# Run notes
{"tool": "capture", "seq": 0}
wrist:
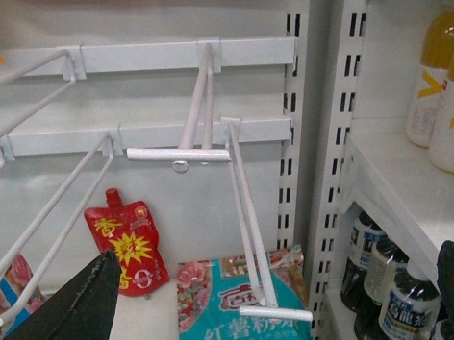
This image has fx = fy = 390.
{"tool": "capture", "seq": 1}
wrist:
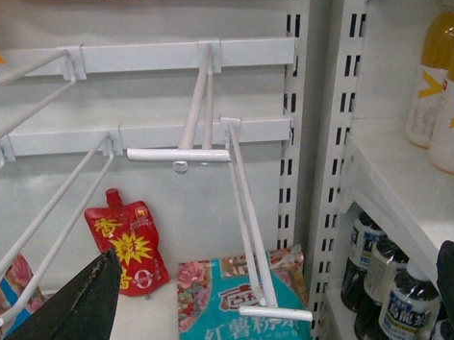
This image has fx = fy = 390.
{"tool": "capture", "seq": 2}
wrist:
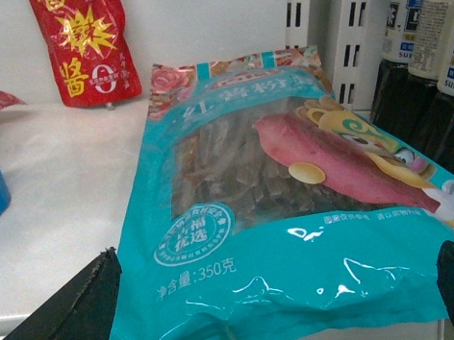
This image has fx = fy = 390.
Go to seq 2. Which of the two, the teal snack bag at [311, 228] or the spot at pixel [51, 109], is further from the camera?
the spot at pixel [51, 109]
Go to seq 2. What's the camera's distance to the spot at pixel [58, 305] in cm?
7.7 cm
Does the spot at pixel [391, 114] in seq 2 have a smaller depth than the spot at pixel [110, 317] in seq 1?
no
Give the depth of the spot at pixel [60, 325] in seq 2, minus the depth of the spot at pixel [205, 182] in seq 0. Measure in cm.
-48.7 cm
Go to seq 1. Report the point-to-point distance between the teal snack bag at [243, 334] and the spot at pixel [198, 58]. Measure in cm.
34.0 cm
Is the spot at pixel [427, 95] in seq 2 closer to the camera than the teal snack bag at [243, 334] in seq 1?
yes
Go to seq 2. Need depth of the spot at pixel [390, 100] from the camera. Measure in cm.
44.5 cm
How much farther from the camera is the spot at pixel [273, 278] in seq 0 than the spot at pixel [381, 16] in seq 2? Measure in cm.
11.0 cm
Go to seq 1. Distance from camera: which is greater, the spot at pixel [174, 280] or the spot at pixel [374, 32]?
the spot at pixel [174, 280]
